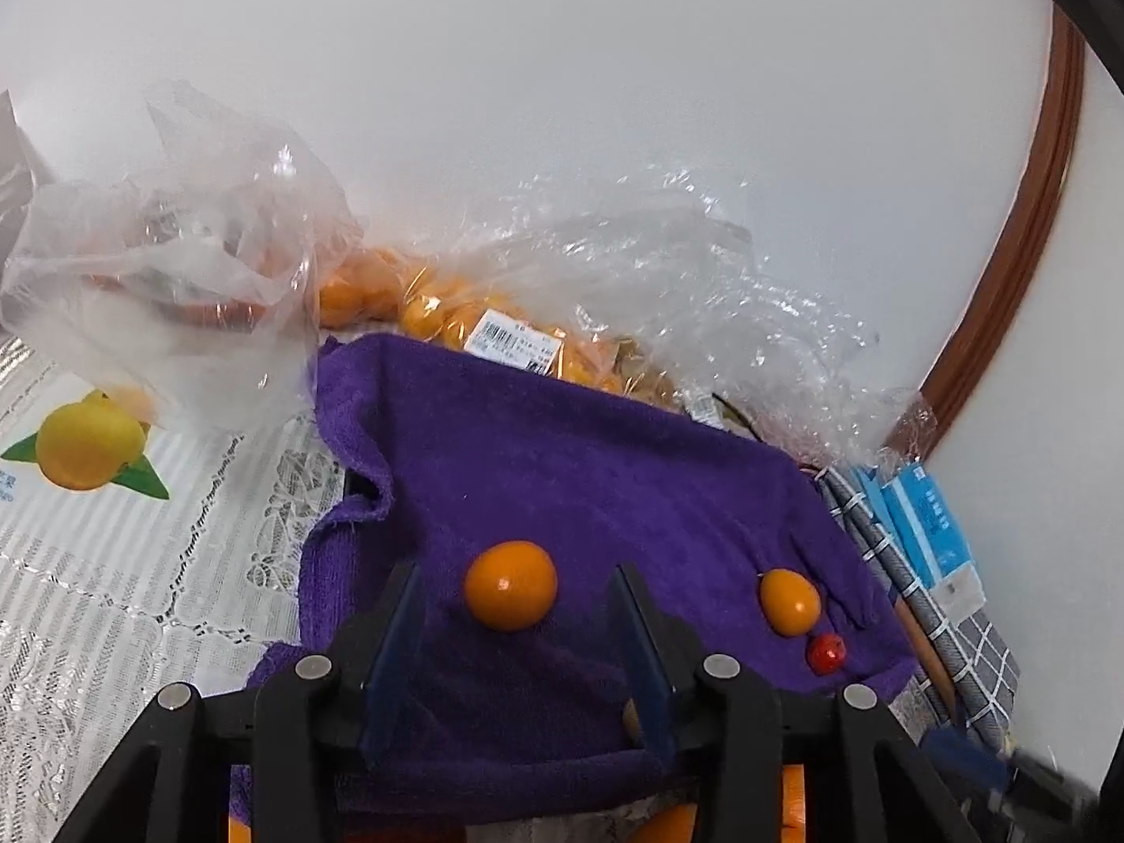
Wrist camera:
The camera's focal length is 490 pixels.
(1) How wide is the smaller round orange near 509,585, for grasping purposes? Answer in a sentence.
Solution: From the image, the width of the smaller round orange near 509,585 is estimated at 3.3 centimeters.
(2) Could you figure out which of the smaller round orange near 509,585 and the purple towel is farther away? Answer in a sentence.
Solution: Between the smaller round orange near 509,585 and the purple towel, the object deeper in the scene is the purple towel.
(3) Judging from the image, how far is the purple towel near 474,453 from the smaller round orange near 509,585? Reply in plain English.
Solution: Straight-line distance, the purple towel near 474,453 to the smaller round orange near 509,585: 9.9 centimeters.
